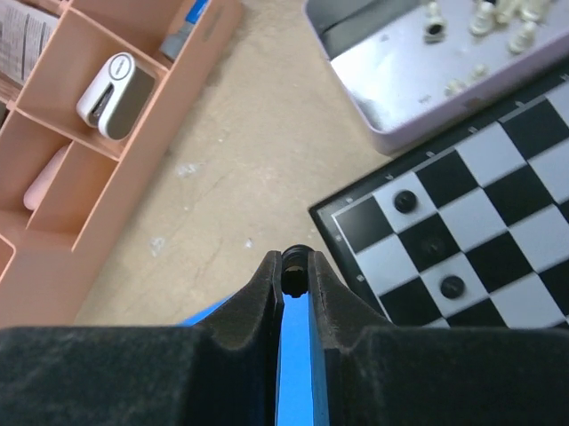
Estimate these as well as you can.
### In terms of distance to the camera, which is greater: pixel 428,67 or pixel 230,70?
pixel 230,70

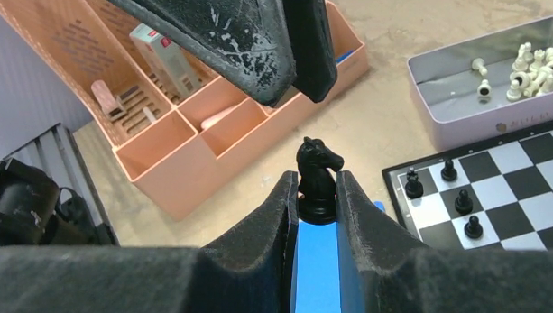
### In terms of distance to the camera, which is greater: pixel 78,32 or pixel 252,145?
pixel 78,32

